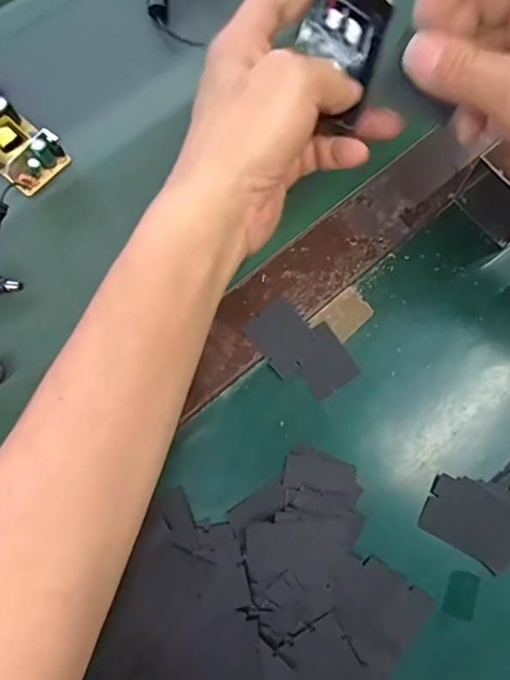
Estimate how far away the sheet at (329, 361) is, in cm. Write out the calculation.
Opposite edges: (312, 330), (348, 382)
Actual size ≈ 4.0 cm
Size in pixels = √((348 − 312)² + (382 − 330)²) = 63 px
Focal length ≈ 500 px
Distance = focal length × actual size / size in pixels = 500 × 4.0 / 63 = 31.7 cm
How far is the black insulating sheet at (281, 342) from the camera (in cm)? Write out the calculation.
Opposite edges: (260, 311), (305, 365)
Actual size ≈ 4.5 cm
Size in pixels = √((305 − 260)² + (365 − 311)²) = 70 px
Distance = focal length × actual size / size in pixels = 500 × 4.5 / 70 = 32.1 cm
